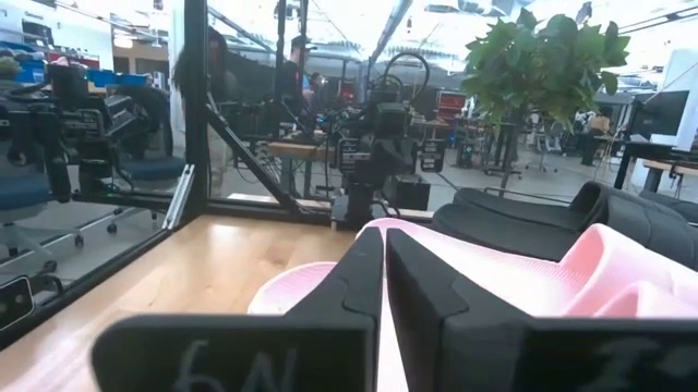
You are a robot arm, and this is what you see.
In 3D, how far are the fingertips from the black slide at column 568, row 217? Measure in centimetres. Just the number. 30.2
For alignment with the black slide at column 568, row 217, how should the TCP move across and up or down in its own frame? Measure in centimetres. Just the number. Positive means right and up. 20.0, -8.2
